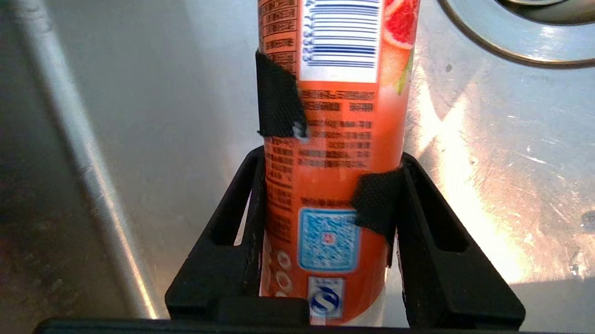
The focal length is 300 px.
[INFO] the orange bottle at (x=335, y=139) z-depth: 9 cm
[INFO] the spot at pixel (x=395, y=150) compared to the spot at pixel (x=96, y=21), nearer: the spot at pixel (x=395, y=150)
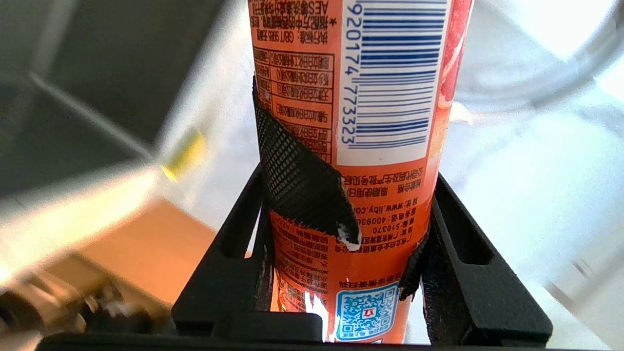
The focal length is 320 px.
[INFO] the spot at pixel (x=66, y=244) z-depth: 43 cm
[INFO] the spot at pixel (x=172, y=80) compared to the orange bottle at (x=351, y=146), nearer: the orange bottle at (x=351, y=146)
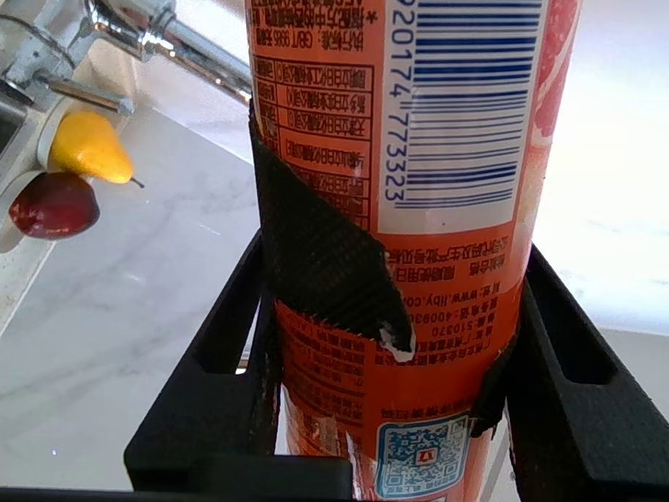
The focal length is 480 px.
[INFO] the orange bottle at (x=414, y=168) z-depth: 7 cm
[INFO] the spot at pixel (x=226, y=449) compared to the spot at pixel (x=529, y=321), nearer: the spot at pixel (x=226, y=449)
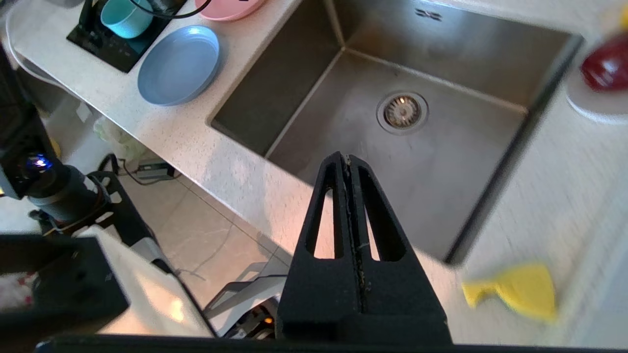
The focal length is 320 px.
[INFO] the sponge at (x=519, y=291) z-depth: 37 cm
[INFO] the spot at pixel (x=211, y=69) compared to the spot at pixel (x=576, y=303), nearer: the spot at pixel (x=576, y=303)
